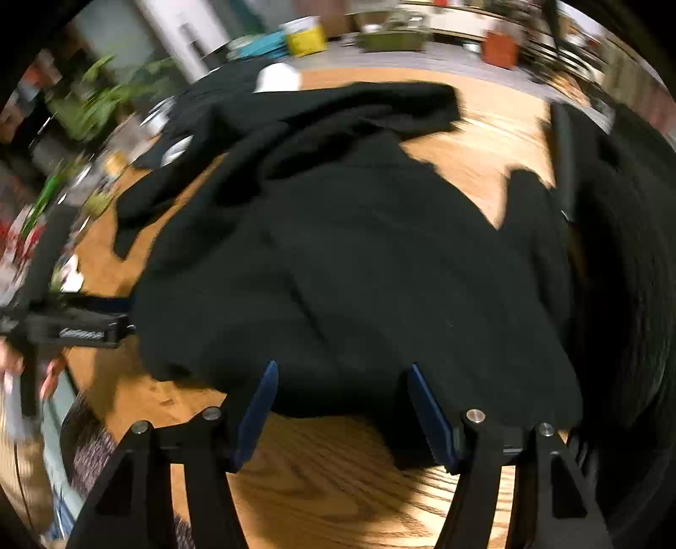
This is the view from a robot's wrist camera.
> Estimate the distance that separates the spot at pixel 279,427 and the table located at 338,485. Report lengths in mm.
57
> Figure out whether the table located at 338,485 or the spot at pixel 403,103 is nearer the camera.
table located at 338,485
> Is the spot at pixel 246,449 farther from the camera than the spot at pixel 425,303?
Nope.
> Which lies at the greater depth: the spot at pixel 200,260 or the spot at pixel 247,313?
spot at pixel 200,260
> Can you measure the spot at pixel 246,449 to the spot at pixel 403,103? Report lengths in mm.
333
